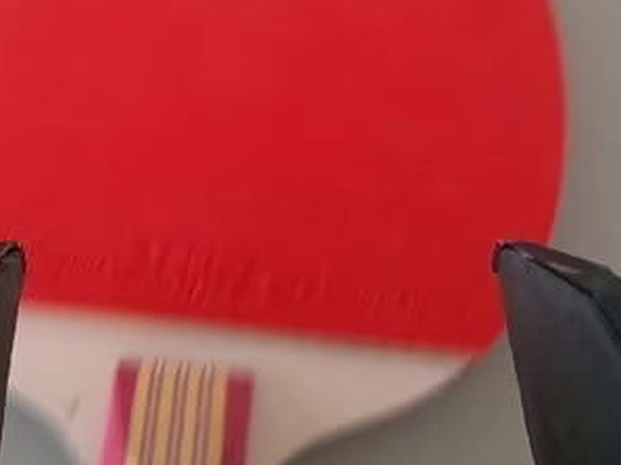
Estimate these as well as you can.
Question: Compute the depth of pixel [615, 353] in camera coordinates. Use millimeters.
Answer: 95 mm.

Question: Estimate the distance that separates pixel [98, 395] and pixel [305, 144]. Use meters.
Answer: 0.059 m.

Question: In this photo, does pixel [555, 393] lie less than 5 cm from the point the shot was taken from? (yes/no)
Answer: No.

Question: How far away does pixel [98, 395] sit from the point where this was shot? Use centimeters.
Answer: 13.8 cm.

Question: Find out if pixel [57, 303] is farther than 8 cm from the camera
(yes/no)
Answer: Yes.

